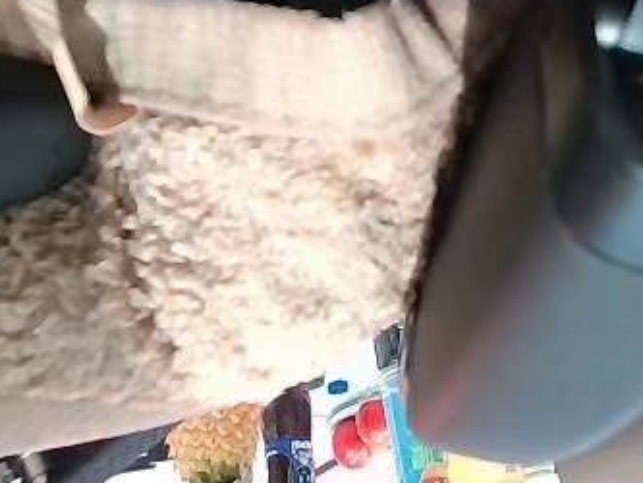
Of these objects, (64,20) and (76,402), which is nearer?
(64,20)

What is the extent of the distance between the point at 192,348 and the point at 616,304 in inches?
2.60

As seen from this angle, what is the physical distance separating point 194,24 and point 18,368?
0.06 meters

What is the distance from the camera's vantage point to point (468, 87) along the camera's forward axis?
0.235ft

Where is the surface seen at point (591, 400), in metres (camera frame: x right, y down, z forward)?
(0.038, 0.022, 0.082)

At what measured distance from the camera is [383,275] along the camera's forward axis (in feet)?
0.29

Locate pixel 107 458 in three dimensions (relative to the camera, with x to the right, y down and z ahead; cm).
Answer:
(-5.3, 5.4, 15.8)

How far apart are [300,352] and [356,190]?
31 millimetres

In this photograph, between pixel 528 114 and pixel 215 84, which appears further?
pixel 215 84

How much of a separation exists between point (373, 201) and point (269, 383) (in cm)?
4.0

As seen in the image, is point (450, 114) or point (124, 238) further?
point (124, 238)

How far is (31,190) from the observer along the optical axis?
0.315ft

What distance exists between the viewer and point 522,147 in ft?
0.20

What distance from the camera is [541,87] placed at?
58 mm

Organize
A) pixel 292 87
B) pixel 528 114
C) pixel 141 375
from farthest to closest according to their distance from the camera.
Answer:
pixel 141 375, pixel 292 87, pixel 528 114

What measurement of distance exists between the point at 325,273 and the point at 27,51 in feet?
0.18

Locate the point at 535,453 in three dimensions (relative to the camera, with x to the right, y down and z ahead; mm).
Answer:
(36, 35, 98)

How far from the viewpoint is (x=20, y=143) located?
0.09m

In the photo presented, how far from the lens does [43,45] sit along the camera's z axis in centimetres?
8.8

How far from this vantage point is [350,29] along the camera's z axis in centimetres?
7.6

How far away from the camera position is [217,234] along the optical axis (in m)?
0.09

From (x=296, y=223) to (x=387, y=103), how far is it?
0.02m

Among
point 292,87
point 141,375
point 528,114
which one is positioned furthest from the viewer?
point 141,375
